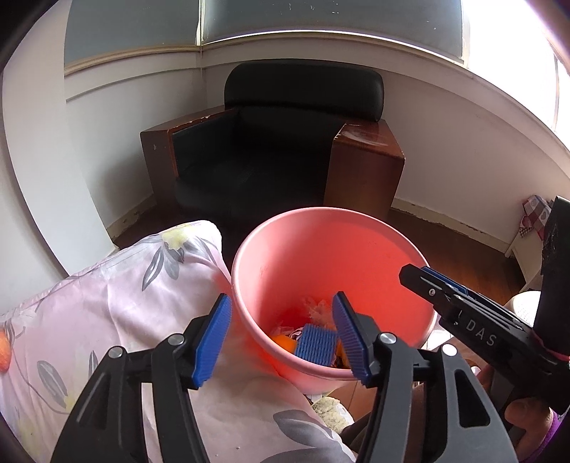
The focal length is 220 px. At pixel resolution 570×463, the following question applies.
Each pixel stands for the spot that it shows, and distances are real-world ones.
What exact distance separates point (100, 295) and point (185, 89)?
56.26 inches

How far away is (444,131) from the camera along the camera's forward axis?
81.9cm

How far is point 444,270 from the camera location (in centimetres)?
88.7

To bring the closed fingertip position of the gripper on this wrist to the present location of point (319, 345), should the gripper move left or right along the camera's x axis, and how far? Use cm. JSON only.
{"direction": "right", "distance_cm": 5.1}

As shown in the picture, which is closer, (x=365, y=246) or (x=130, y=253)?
(x=130, y=253)

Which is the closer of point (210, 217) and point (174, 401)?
point (174, 401)

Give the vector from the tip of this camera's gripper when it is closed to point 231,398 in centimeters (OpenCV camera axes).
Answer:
(-4.4, 9.9, 1.8)

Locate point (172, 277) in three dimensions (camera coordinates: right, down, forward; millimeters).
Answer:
(-135, 44, 241)

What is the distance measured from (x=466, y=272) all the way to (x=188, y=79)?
6.697ft

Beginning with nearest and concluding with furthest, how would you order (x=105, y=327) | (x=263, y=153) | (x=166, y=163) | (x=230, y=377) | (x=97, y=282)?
(x=230, y=377)
(x=105, y=327)
(x=97, y=282)
(x=166, y=163)
(x=263, y=153)

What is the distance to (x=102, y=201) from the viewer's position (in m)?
0.861

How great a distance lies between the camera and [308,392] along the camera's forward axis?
27.5 cm

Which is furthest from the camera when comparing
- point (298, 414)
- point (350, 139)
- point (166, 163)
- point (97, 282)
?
point (166, 163)

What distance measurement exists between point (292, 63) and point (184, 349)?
1.193m

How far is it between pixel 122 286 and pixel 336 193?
50.9cm

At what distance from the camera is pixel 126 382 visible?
4.9 cm

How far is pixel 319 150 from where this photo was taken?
899mm

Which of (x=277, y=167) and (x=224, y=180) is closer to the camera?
(x=224, y=180)

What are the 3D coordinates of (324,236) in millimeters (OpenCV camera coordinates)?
(59, -7, 314)

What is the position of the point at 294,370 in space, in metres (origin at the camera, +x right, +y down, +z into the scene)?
(0.010, 0.107, 0.160)

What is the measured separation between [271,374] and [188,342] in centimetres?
11.8

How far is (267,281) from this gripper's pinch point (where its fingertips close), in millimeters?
185

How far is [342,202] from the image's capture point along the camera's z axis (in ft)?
1.836

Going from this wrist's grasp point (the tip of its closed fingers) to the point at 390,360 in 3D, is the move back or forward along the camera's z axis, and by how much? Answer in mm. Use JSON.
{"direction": "back", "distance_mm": 69}

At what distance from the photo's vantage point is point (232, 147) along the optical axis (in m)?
0.955

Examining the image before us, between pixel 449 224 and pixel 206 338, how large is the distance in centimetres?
153.8

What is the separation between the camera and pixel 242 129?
3.192 feet
